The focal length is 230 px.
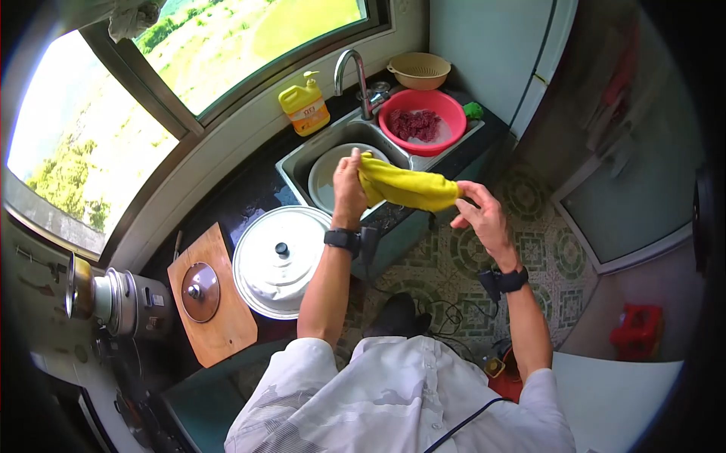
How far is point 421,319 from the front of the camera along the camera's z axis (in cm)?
123.7

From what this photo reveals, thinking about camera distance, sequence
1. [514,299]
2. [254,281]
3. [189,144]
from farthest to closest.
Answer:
[189,144] > [254,281] > [514,299]

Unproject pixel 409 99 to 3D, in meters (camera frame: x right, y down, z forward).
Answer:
(0.206, -0.486, 0.822)

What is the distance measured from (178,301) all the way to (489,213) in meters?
1.039

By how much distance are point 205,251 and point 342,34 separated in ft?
3.154

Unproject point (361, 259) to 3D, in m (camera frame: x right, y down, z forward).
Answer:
(0.007, 0.072, 0.422)

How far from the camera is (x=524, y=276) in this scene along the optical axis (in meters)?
0.309

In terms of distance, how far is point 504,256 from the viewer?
1.063 feet

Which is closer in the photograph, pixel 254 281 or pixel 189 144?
pixel 254 281

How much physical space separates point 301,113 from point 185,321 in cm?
90.6

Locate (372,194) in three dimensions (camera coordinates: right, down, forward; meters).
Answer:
(0.030, -0.055, 0.481)

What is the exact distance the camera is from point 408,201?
48.0 centimetres

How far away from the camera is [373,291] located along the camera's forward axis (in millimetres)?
1394

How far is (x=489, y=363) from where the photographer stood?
0.865 meters

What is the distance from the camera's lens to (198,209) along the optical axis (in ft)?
2.578

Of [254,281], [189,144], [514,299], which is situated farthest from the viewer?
[189,144]

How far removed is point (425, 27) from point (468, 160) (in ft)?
2.290

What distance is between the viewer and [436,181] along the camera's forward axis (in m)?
0.424

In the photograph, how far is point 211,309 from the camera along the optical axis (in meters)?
0.649

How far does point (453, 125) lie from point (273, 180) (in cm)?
73.9

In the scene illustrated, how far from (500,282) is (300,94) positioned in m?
0.785

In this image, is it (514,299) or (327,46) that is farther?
(327,46)
